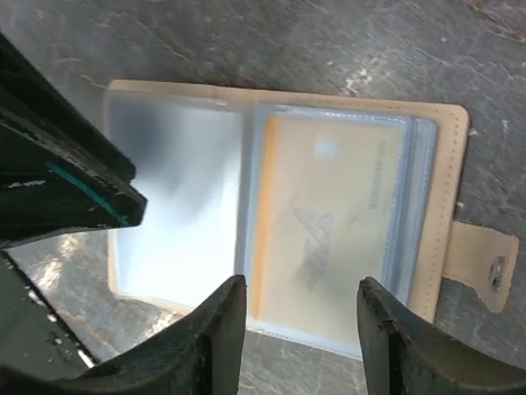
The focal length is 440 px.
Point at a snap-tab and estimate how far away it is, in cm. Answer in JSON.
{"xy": [486, 262], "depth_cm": 16.1}
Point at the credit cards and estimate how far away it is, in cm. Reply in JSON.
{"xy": [331, 211], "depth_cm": 16.9}
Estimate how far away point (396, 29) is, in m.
0.158
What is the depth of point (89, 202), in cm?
15.6
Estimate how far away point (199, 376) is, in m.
0.086
